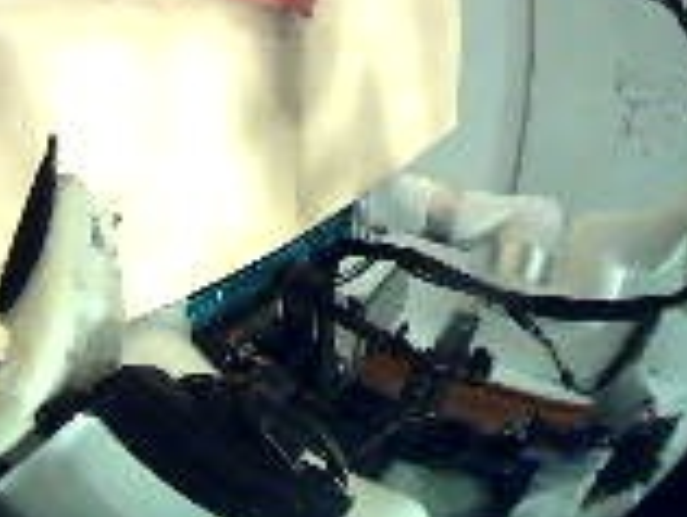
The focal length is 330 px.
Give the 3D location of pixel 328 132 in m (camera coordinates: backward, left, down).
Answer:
(-0.367, 0.014, -0.139)

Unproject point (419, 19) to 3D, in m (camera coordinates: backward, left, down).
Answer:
(-0.472, -0.157, -0.372)

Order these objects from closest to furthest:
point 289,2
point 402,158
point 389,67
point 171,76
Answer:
point 171,76
point 289,2
point 389,67
point 402,158

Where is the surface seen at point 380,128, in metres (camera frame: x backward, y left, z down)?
(-0.474, -0.059, -0.181)

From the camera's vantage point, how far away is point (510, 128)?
1.16 metres

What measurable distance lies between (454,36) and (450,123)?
0.21m

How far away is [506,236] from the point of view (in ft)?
1.62

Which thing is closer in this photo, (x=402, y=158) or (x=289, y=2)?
(x=289, y=2)

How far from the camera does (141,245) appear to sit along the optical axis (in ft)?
0.78

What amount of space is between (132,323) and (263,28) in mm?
288

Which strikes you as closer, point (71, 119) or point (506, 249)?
point (71, 119)

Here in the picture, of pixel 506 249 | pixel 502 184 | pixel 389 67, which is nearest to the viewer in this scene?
pixel 389 67

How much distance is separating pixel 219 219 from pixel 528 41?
46.37 inches

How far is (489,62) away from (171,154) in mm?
1202

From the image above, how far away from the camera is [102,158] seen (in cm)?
17.3

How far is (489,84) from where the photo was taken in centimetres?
109.4

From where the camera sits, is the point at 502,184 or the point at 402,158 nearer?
the point at 402,158

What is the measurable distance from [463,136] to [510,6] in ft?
1.67

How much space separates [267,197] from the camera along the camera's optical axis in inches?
12.99

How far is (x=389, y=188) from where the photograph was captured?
0.57 metres

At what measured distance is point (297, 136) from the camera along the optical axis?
1.066 feet

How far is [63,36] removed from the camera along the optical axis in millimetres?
109

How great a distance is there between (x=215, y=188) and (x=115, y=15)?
0.17 meters
